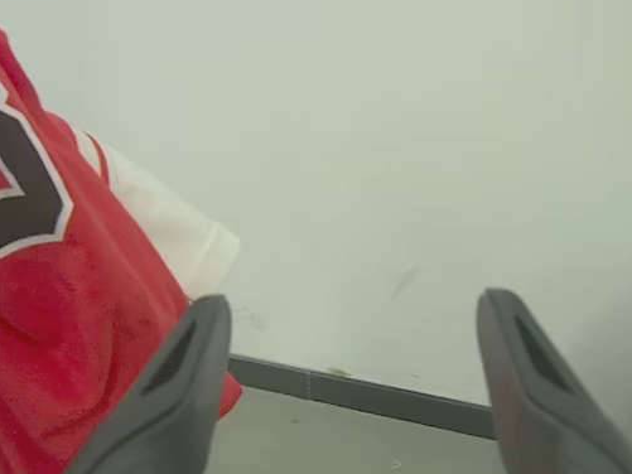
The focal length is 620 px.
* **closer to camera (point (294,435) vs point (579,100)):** point (579,100)
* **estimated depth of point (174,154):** 59 centimeters
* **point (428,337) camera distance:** 60 centimeters
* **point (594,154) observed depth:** 46 centimeters
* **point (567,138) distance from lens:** 46 centimeters
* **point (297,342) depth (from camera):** 67 centimeters
